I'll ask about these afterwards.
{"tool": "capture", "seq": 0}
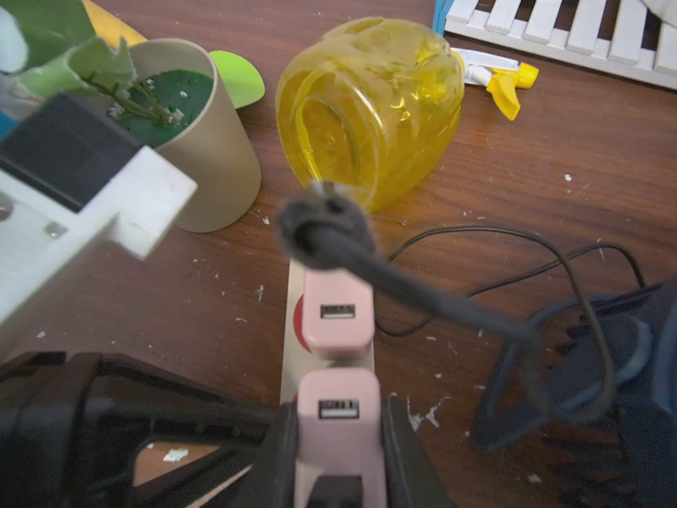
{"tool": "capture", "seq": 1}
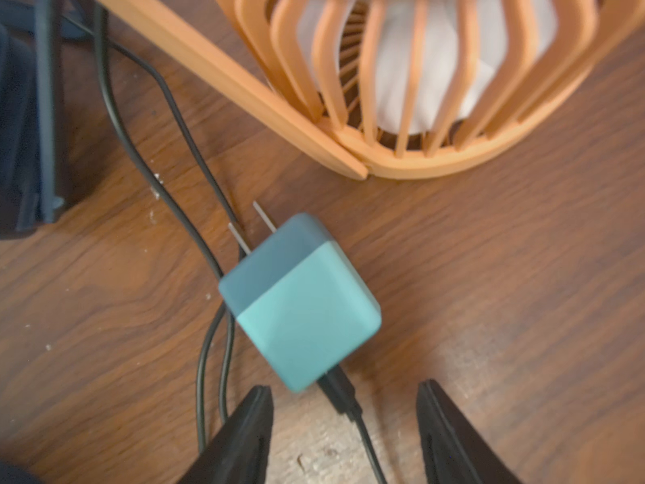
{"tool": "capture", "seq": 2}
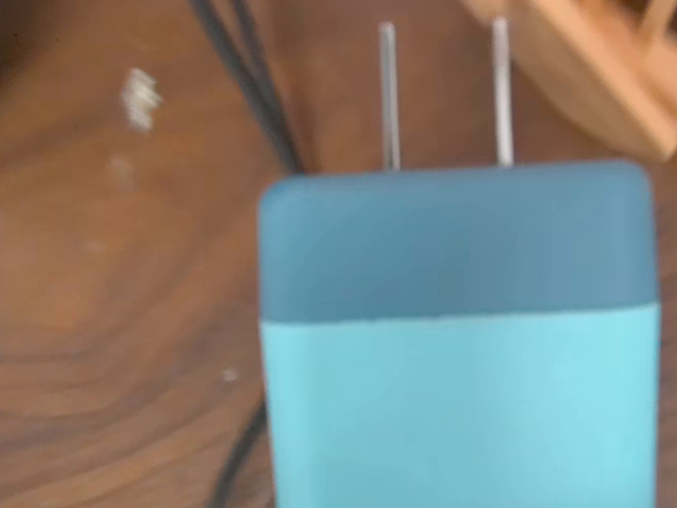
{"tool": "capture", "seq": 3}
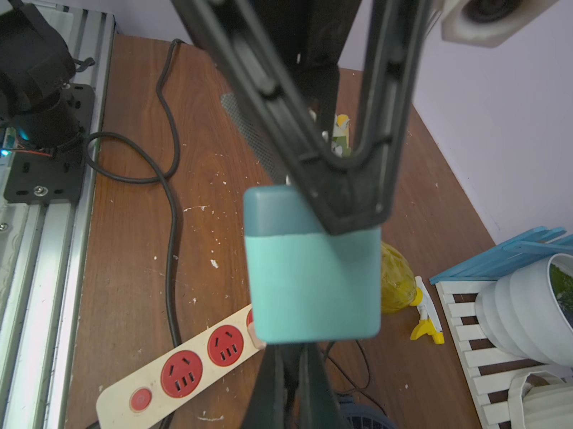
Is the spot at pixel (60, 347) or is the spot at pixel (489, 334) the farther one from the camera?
The spot at pixel (489, 334).
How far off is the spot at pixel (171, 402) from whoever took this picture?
About 22.0 cm.
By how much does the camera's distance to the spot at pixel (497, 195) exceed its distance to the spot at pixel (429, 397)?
About 19.8 cm.
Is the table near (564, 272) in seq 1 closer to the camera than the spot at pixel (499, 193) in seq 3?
Yes.
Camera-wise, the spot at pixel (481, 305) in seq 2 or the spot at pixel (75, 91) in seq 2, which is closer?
The spot at pixel (481, 305) in seq 2.
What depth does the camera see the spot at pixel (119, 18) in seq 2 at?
About 15.0 cm.
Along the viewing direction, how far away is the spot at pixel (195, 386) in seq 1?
About 12.8 cm.
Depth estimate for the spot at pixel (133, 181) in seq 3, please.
About 34.1 cm.
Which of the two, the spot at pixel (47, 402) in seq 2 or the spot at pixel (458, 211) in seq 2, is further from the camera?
The spot at pixel (47, 402) in seq 2.
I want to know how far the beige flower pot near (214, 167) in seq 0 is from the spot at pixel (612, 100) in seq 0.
About 28.4 cm.
